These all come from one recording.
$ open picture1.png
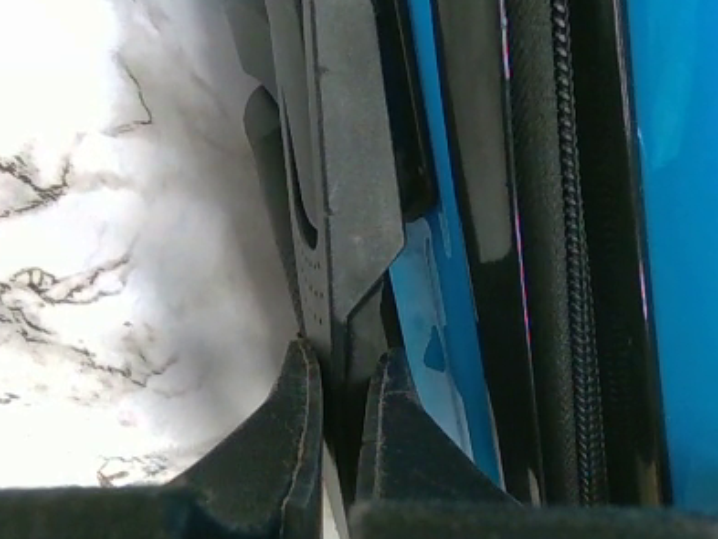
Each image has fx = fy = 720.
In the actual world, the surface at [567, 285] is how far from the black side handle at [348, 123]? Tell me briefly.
Best guess: 4.1 centimeters.
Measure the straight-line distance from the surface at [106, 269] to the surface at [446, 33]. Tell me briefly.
Straight line: 11.6 centimeters.
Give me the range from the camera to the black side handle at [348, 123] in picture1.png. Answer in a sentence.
The black side handle at [348, 123] in picture1.png sits about 11.1 centimeters away.
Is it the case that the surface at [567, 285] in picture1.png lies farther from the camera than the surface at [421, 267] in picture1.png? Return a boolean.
False
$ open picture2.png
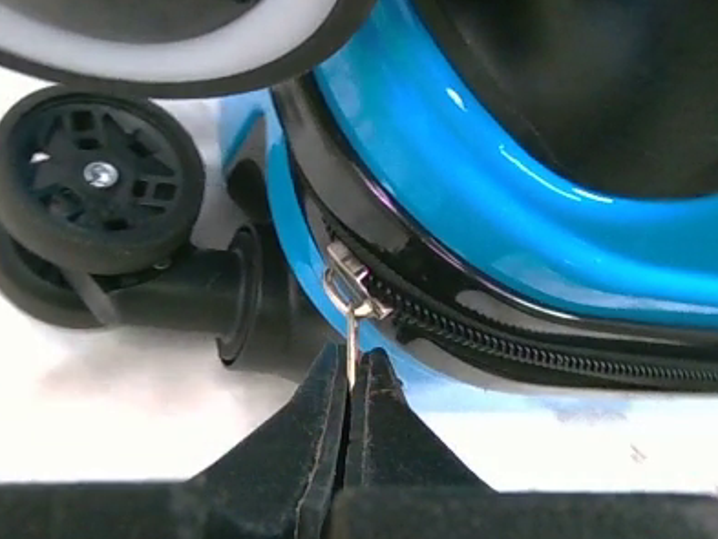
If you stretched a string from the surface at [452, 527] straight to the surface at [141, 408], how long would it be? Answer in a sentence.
It comes to 20.4 centimeters.
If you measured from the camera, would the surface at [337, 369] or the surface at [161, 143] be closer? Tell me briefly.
Going with the surface at [337, 369].
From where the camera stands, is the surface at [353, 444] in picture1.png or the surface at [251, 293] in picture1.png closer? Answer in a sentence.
It looks like the surface at [353, 444] in picture1.png is nearer.
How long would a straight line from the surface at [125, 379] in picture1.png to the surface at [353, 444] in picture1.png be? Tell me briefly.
Around 11.5 centimeters, point to point.
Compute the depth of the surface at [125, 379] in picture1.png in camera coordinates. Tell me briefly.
About 19.0 centimeters from the camera.
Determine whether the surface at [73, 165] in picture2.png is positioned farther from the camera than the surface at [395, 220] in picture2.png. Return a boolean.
True
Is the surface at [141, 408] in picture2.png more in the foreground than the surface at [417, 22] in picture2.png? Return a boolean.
False
